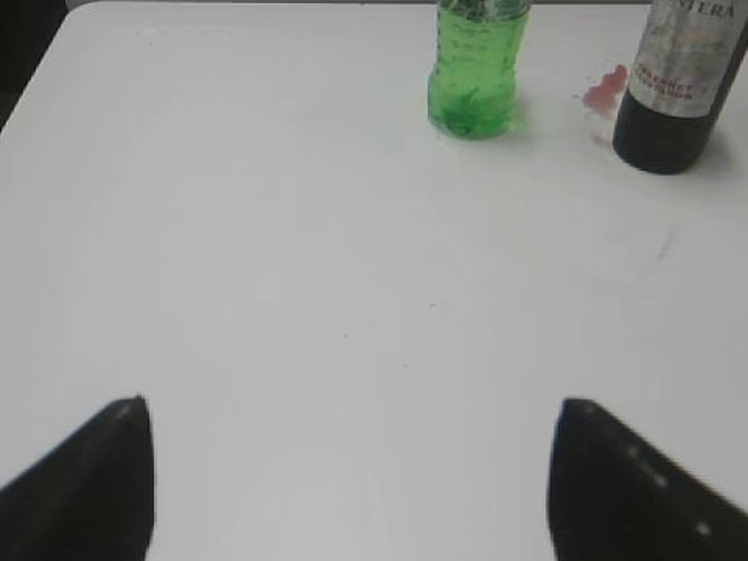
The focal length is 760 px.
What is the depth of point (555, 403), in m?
0.38
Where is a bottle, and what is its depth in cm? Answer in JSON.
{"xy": [692, 44], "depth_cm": 42.6}
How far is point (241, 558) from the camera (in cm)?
33.6
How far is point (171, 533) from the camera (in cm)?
34.5
